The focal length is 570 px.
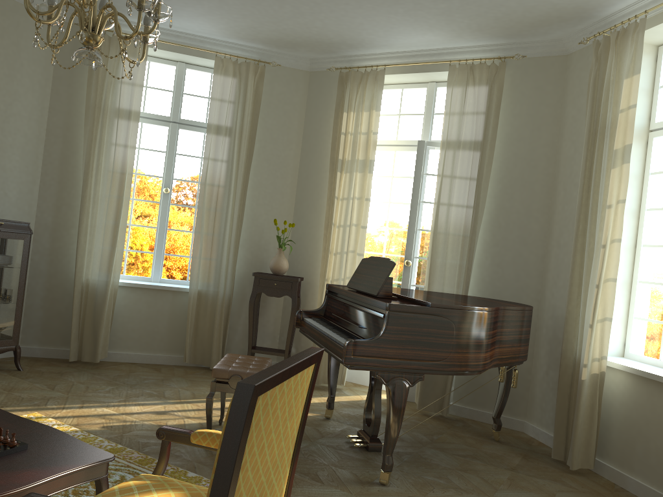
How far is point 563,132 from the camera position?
205 inches

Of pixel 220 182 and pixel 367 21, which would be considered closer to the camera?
pixel 367 21

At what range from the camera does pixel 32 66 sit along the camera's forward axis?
5.75 metres

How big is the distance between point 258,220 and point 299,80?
170cm

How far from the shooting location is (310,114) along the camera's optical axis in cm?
662

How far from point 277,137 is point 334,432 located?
11.3 feet

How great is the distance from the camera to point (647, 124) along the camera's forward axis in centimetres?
465

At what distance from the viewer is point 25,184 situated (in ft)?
19.0

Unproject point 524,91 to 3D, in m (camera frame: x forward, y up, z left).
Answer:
(5.46, 1.49, -1.84)

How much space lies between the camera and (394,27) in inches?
212

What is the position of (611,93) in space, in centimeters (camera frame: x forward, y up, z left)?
(447, 121, -218)

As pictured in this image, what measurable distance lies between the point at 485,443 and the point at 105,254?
13.4ft

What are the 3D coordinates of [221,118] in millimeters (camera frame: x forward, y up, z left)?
(6231, 1409, 1198)

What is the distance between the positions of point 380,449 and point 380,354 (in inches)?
42.7

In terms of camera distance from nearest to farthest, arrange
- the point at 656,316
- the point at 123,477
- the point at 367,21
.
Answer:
the point at 123,477 < the point at 656,316 < the point at 367,21

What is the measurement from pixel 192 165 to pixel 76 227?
1.44 metres

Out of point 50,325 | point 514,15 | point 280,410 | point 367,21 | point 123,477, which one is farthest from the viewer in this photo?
point 50,325

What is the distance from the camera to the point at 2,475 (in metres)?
2.06

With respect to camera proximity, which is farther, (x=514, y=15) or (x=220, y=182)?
(x=220, y=182)

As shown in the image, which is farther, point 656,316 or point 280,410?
point 656,316

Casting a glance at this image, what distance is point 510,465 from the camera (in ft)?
14.1

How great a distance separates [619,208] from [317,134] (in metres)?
3.41

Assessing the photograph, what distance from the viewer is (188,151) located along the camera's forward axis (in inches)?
261
